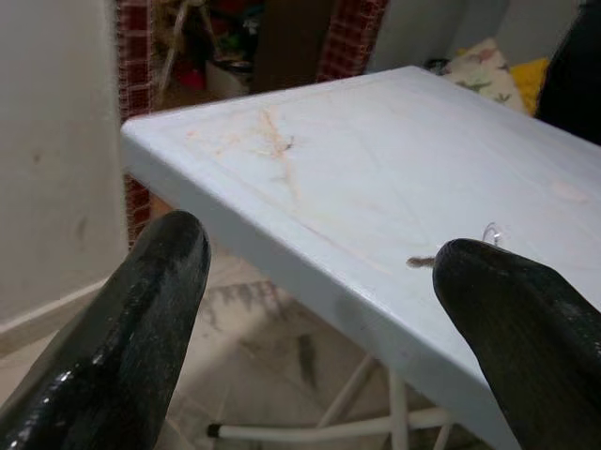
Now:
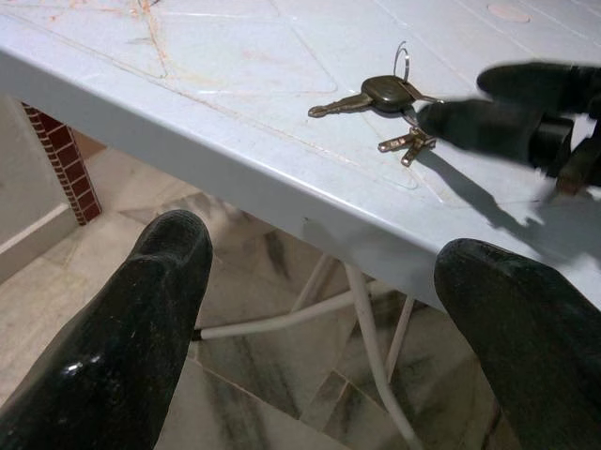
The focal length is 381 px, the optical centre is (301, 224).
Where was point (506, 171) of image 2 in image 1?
hidden
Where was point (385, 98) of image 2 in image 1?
hidden
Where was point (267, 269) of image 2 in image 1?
[296, 374]
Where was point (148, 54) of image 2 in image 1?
[285, 191]
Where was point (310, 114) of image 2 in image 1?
[408, 263]
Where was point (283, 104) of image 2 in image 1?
[387, 251]
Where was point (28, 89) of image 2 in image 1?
[190, 202]
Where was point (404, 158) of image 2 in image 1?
hidden
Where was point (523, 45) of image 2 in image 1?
[582, 224]
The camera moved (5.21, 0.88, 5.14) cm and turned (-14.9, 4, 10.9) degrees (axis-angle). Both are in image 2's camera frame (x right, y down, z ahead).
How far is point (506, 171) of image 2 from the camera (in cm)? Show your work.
In image 1: hidden, so can't triangulate
Depth ≈ 22.4 cm
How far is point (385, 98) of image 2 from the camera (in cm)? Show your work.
In image 1: hidden, so can't triangulate
Depth ≈ 23.8 cm
